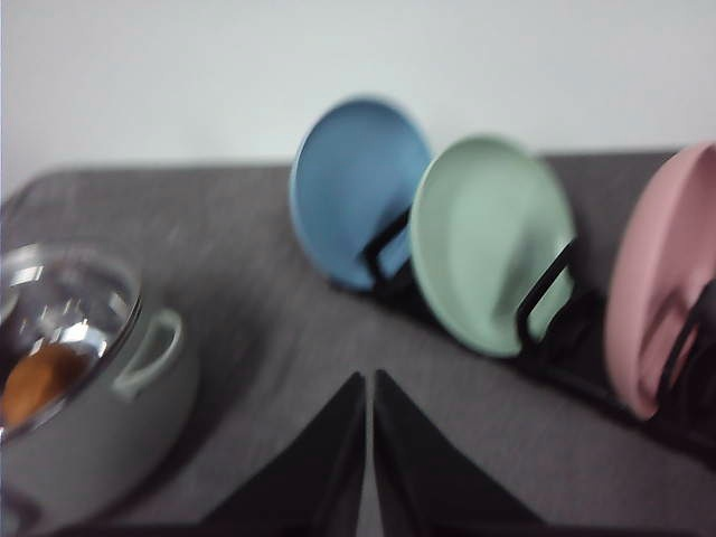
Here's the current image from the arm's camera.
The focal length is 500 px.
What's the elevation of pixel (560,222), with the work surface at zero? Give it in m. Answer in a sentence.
It's 0.076 m up.
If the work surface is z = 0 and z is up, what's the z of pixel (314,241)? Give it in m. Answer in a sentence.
Its height is 0.101 m.
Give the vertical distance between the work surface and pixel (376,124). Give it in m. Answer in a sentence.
Its height is 0.156 m.
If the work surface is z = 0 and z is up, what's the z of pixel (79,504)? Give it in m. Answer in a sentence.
Its height is 0.051 m.
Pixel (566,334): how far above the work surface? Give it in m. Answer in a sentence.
Its height is 0.016 m.
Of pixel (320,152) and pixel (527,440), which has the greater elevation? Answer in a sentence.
Pixel (320,152) is higher.
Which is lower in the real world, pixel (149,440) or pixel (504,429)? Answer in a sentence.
It's pixel (504,429).
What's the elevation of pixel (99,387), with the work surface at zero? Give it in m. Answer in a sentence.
Its height is 0.127 m.
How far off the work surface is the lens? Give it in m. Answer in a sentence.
The camera is at 0.395 m.
